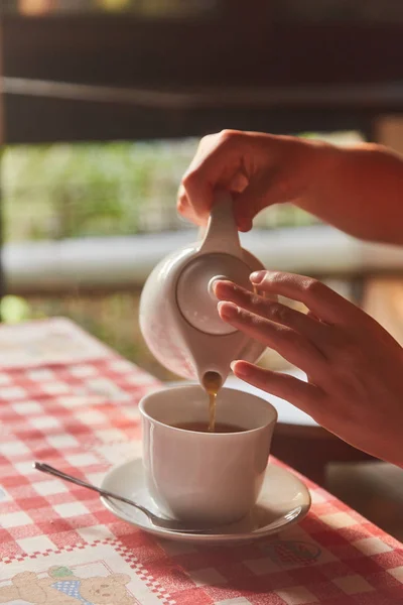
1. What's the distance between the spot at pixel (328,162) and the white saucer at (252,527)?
47.7cm
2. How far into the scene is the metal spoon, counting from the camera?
95.3cm
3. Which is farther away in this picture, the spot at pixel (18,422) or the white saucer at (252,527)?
the spot at pixel (18,422)
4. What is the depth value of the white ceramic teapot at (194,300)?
96.4cm
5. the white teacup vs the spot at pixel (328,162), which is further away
the spot at pixel (328,162)
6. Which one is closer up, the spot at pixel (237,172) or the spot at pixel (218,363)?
the spot at pixel (218,363)
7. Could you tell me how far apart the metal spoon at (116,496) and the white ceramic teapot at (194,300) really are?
14.3cm
